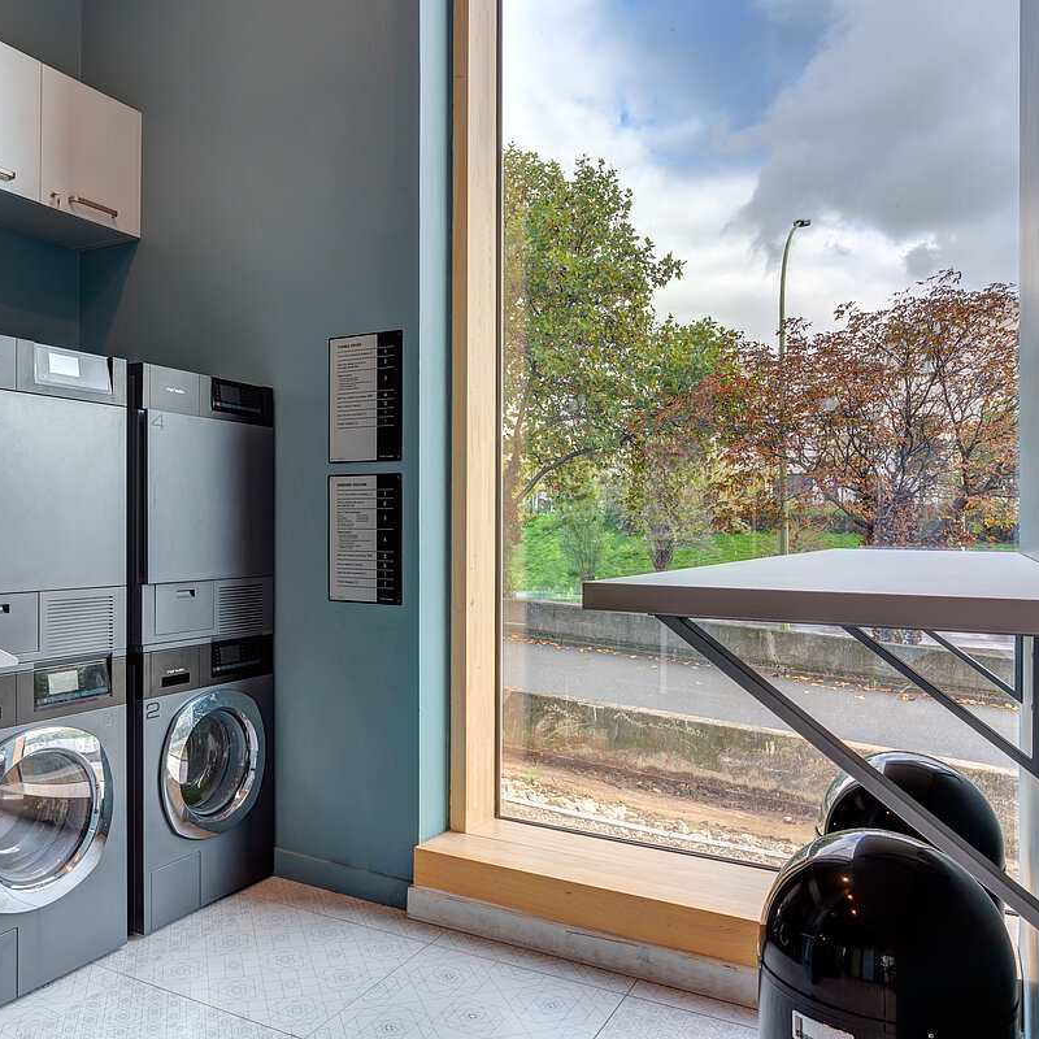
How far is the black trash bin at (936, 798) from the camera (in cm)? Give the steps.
Edges: (821, 803), (1003, 838)
True size ≈ 33.9 cm
Apparent size = sqrt((1003 - 821)^2 + (838 - 803)^2) = 185 px
Focal length ≈ 840 px
Distance from the camera = focal length * true size / apparent size = 840 * 33.9 / 185 = 153.9 cm
